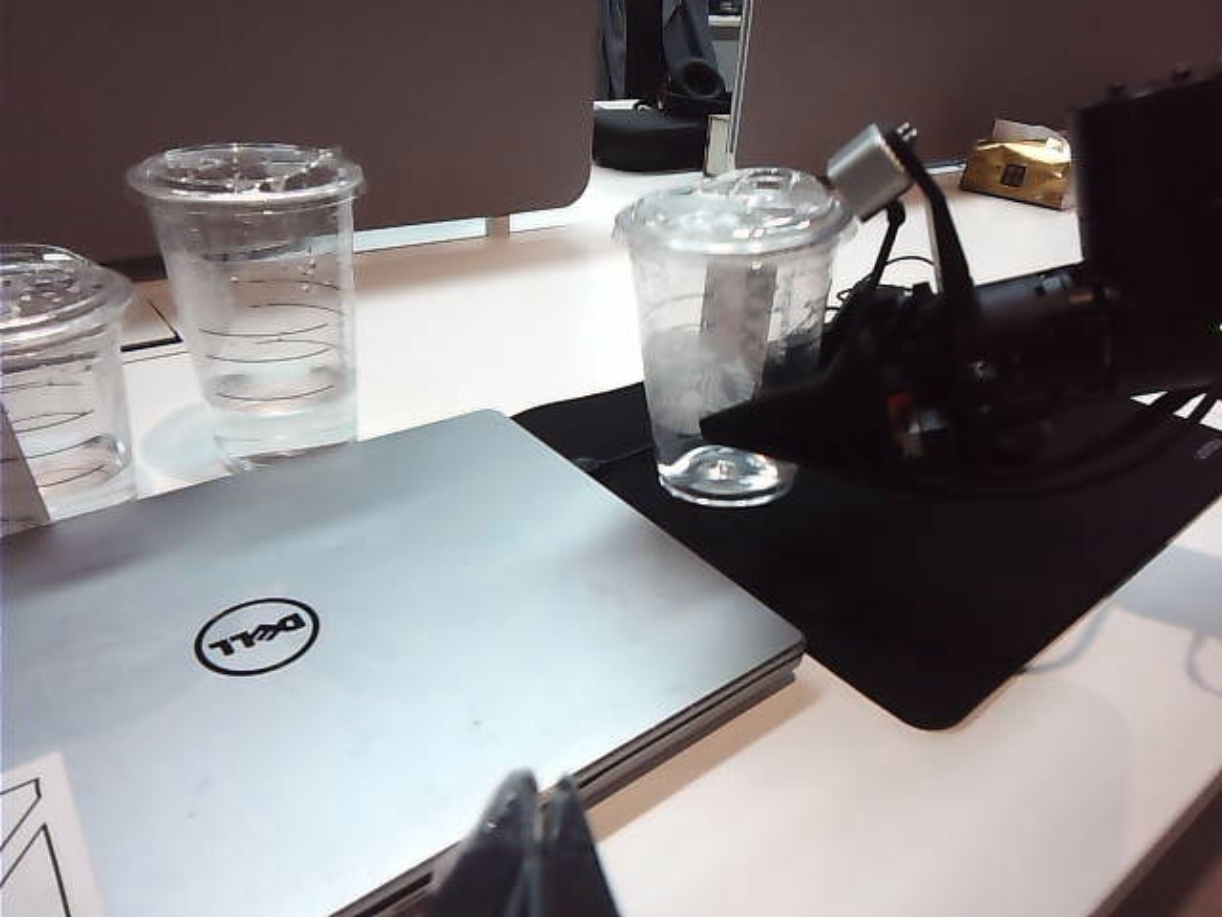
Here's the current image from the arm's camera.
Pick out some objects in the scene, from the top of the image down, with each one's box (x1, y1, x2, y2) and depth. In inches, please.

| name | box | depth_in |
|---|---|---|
| gold tissue box | [960, 138, 1071, 208] | 41.8 |
| black mouse pad | [516, 384, 1222, 730] | 14.6 |
| silver laptop | [0, 413, 802, 917] | 11.3 |

